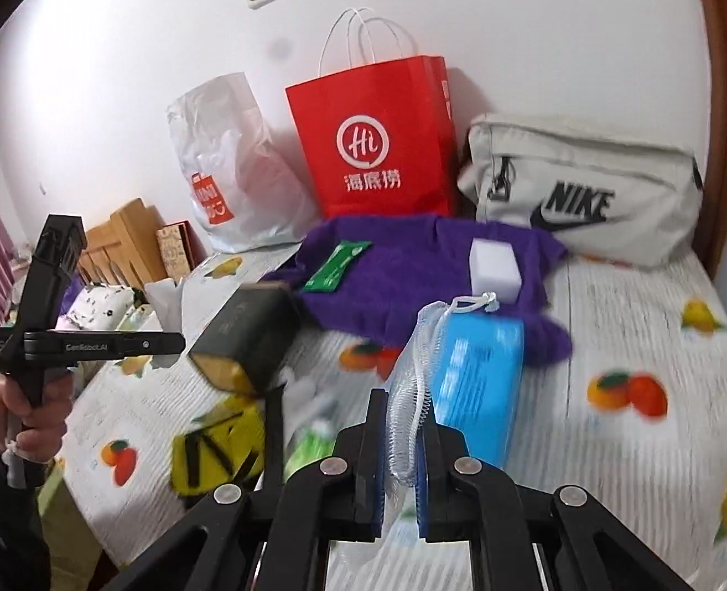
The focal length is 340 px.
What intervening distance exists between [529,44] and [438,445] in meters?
0.585

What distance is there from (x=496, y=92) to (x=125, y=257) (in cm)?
125.3

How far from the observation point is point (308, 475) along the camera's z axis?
71 millimetres

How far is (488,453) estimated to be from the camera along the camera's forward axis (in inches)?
7.00

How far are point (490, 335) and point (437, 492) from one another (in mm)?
201

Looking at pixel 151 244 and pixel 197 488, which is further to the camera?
pixel 151 244

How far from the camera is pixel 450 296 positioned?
385 mm

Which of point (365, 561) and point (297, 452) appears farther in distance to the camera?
point (297, 452)

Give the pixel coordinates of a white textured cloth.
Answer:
(415,368)

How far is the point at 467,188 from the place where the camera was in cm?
47.7

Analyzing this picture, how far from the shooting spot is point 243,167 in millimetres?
510

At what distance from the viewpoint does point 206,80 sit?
0.620m

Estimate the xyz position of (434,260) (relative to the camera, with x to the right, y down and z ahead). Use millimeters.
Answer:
(93, -47, 444)

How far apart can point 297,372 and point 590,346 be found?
11.96 inches

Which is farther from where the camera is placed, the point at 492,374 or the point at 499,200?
the point at 499,200

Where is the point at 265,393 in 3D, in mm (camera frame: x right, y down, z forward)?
(-105, 102, 339)

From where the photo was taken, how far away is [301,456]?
22.8cm

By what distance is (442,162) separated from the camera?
0.466 metres
